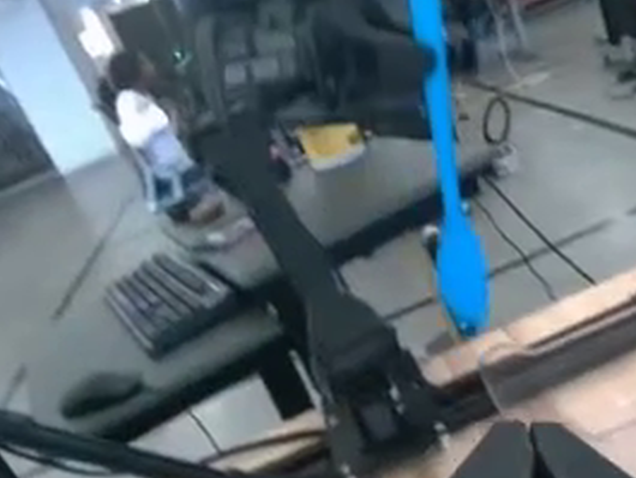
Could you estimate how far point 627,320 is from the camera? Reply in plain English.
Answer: Point 627,320 lies at roughly 0.83 m from the camera.
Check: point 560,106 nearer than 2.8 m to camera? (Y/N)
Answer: N
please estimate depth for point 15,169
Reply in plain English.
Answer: Measured from the camera, point 15,169 is 5.82 m away.
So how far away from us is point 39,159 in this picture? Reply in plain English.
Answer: Point 39,159 lies at roughly 5.83 m from the camera.
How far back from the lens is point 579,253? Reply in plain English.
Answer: The distance from the camera to point 579,253 comes out to 3.15 m.
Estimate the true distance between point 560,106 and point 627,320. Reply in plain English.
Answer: The estimated distance from point 627,320 to point 560,106 is 4.75 m.
